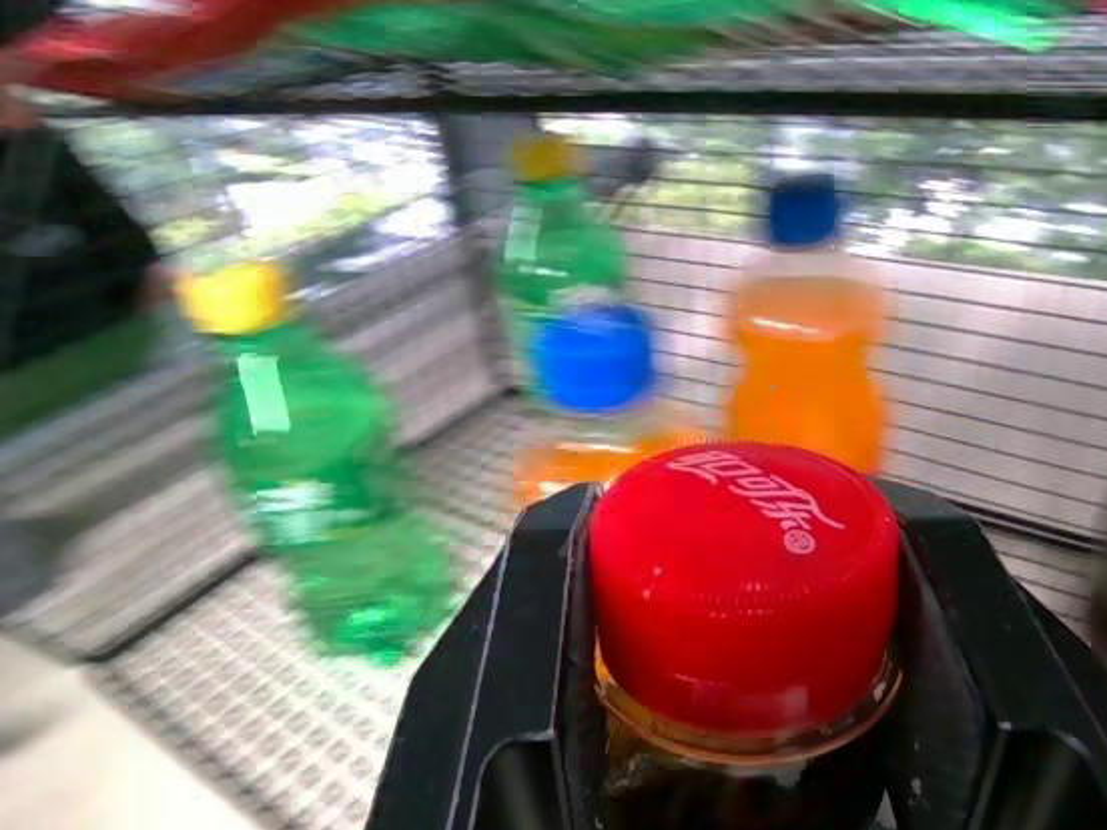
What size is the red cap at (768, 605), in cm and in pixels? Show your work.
Actual size: about 2.8 cm
Edges: (594, 605), (897, 605)
Size in the image = 897 - 594 = 303 px
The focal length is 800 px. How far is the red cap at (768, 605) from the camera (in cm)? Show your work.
Depth = focal length * actual size / size in the image = 800 * 2.8 / 303 = 7.4 cm
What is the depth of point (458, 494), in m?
0.434
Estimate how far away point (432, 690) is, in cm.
6.4
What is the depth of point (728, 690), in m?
0.068
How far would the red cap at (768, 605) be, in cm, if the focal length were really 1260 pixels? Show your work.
Depth = focal length * actual size / size in the image = 1260 * 2.8 / 303 = 11.6 cm
